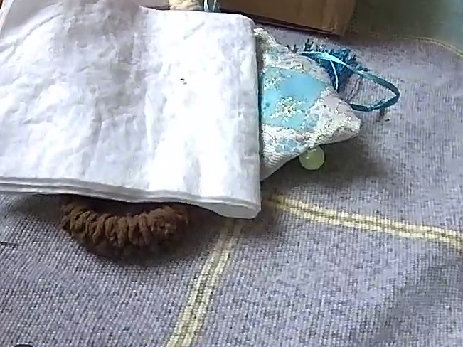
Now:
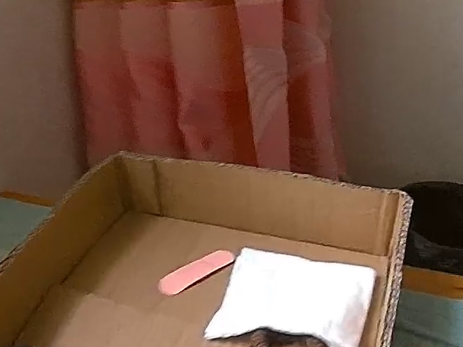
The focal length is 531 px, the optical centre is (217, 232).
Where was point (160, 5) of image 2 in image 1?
out of view
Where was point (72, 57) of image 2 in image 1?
out of view
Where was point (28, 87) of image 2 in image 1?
out of view
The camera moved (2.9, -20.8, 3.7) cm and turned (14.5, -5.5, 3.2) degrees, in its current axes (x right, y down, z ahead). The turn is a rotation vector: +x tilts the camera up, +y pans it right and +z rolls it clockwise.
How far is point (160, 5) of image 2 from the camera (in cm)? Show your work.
Same point in image 1: out of view, so can't triangulate
Estimated depth ≈ 63.9 cm
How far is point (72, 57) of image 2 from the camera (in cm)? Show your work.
Same point in image 1: out of view, so can't triangulate
Estimated depth ≈ 71.4 cm
